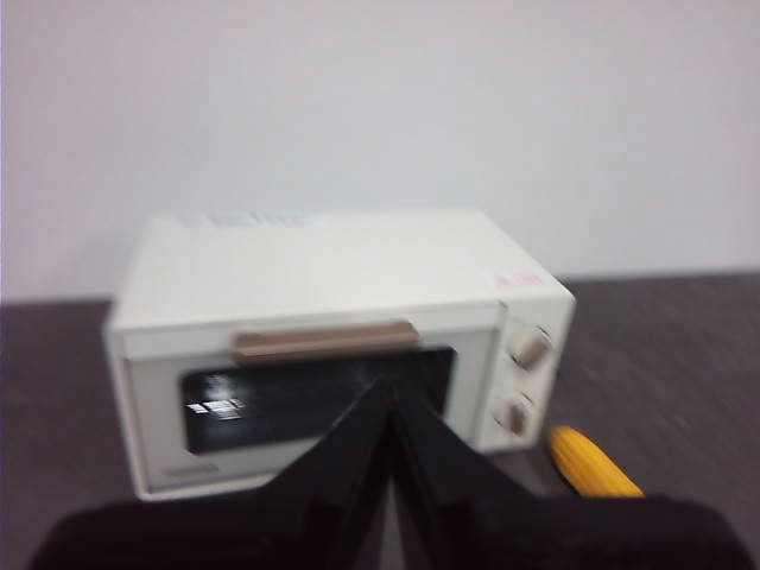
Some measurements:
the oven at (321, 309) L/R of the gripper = left
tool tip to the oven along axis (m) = 0.262
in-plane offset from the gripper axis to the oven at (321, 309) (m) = 0.051 left and 0.085 down
